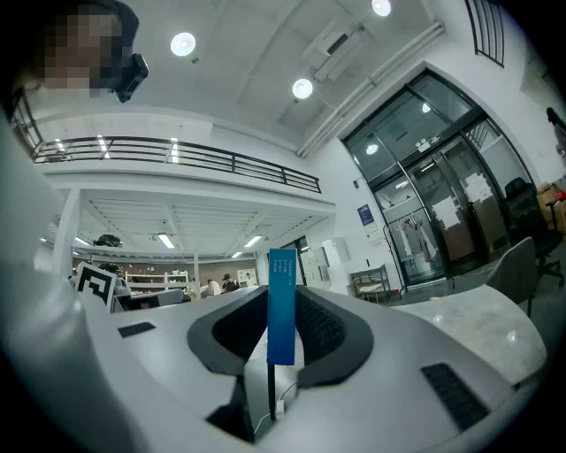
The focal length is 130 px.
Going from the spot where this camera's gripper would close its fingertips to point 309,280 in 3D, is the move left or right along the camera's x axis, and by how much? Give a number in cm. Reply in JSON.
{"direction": "right", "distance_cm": 72.2}

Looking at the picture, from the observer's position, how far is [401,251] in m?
2.243

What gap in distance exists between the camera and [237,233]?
13.169ft

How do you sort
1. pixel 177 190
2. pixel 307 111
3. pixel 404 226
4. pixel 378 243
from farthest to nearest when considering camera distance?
pixel 307 111 → pixel 378 243 → pixel 404 226 → pixel 177 190

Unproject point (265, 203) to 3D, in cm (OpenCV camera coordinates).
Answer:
(-30.1, -35.0, 226.4)

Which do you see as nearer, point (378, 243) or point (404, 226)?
point (404, 226)

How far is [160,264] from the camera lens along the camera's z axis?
4604mm

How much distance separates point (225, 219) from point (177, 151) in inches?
69.65

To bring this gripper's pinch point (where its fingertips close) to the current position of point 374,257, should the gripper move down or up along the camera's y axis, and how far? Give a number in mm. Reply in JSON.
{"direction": "down", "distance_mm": 690}

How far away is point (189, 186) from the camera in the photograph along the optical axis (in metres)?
1.640

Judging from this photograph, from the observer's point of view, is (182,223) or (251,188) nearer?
(251,188)

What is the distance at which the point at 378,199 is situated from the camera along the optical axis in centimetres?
273.3

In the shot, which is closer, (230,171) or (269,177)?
(230,171)

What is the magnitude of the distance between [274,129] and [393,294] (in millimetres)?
5225

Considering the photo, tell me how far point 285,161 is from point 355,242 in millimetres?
2844

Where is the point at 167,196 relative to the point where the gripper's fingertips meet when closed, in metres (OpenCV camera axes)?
(-1.590, -0.421, 1.389)

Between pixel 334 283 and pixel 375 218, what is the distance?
1716 millimetres

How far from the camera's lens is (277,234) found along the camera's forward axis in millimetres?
4955

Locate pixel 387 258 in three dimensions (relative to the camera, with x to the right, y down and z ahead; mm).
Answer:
(2135, 723, 2292)

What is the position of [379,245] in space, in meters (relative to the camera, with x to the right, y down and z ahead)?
(2.034, 0.465, 2.456)

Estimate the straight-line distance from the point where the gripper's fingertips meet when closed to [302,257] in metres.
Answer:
3.829

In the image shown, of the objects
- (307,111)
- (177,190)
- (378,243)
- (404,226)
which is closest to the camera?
(177,190)

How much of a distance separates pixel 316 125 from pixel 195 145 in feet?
11.946

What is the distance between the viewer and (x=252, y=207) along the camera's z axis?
2312 millimetres

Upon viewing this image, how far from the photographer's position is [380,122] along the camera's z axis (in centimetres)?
253.6

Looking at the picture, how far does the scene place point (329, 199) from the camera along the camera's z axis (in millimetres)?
3318

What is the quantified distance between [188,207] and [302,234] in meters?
3.430
